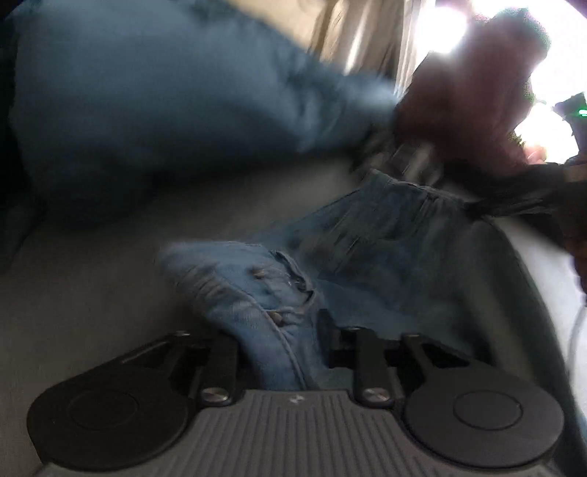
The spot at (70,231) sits 10.0 inches from the camera.
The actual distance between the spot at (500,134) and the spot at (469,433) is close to 28.9 inches.
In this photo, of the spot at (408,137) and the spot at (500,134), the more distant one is the spot at (408,137).
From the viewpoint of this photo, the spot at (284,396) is 2.4 inches away.
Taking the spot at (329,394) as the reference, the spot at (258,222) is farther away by 10.6 inches.
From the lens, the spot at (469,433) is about 1.6 inches away.
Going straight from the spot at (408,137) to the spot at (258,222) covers 22.8 inches.
